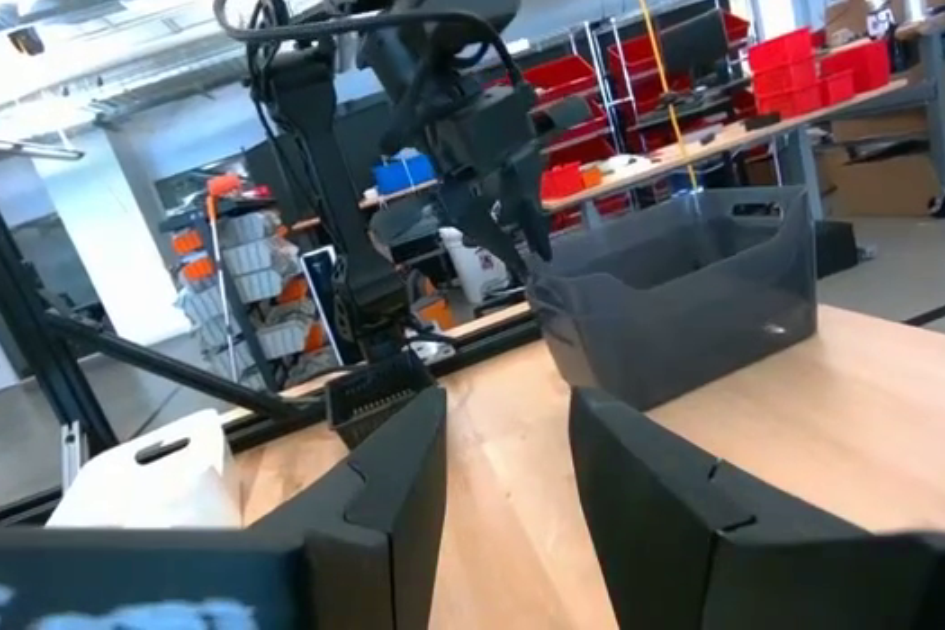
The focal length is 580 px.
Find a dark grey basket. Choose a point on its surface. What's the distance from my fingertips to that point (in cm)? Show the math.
Where the fingertips would meet: at (506, 407), depth ≈ 10.9 cm
Dark grey basket: at (674, 290), depth ≈ 41.9 cm
Forward = object depth − fingertip depth = 41.9 − 10.9 = 31.0 cm
Right of the fingertips ≈ 15.2 cm
Down from the fingertips ≈ -3.1 cm
Straight-line distance = √(forward² + right² + down²) = √(31.0² + 15.2² + (-3.1)²) = 34.7 cm
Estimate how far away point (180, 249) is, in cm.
232.3
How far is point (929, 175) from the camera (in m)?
2.716
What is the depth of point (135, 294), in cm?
468.6
